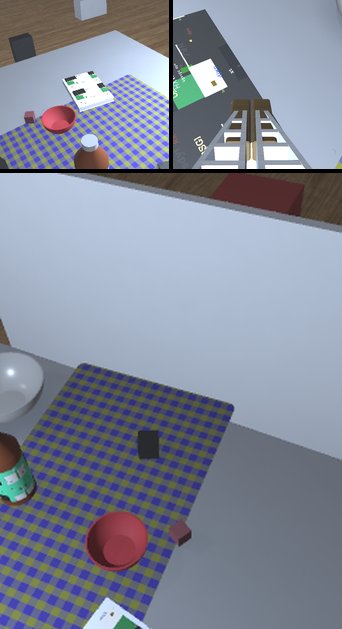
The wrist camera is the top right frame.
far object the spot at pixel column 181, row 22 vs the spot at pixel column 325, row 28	The spot at pixel column 325, row 28
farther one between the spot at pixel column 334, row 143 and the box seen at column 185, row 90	The spot at pixel column 334, row 143
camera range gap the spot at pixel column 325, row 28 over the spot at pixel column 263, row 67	2.4in
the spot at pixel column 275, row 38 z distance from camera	12.0in
